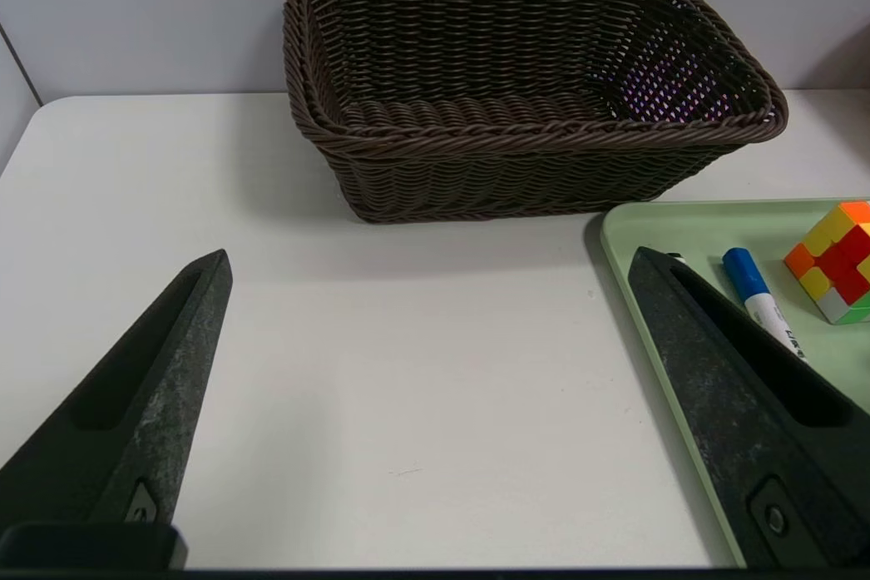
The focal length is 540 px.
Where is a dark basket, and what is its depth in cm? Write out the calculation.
Position in the image: (519, 171)
Endpoints: (289, 102), (786, 102)
Span in the image = 786 - 289 = 497 px
True span ≈ 29.2 cm
Depth = focal length · true span / span in the image = 540 · 29.2 / 497 = 31.7 cm
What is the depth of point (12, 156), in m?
0.41
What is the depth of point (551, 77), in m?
0.46
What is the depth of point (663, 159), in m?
0.32
